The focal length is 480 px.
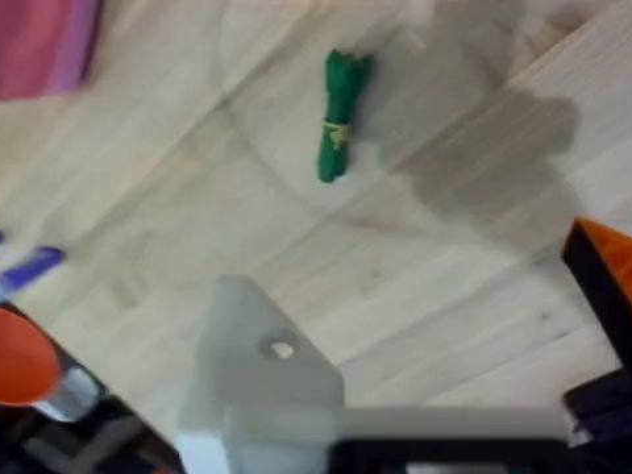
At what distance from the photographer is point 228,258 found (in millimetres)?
474

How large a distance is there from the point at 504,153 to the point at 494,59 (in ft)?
0.238

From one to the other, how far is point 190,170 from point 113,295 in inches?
6.79

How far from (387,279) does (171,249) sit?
21.6cm

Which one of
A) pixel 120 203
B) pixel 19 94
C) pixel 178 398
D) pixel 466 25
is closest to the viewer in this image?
pixel 466 25

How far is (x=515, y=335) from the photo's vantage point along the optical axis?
1.413 feet

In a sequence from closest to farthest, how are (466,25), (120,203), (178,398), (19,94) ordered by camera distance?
(466,25) → (19,94) → (120,203) → (178,398)

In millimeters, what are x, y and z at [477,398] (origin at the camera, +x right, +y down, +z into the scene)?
(158, 158, 460)

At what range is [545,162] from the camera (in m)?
0.377

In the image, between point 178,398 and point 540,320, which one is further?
point 178,398

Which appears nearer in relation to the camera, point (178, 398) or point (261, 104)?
point (261, 104)

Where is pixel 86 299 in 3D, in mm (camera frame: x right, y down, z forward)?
(-248, 68, 531)

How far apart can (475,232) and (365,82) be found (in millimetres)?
157

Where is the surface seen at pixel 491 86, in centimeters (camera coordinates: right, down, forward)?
(13.7, -11.7, 36.8)

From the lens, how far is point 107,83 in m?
0.441

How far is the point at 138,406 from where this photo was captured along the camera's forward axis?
56.4 centimetres

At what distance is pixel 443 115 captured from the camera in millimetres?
384

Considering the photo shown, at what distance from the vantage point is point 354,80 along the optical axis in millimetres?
358

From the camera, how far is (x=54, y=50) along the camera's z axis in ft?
1.298

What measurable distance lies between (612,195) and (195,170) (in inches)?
14.12

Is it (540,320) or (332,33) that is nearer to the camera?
(332,33)

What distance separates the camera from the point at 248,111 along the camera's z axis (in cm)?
42.0

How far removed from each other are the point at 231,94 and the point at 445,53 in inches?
7.14
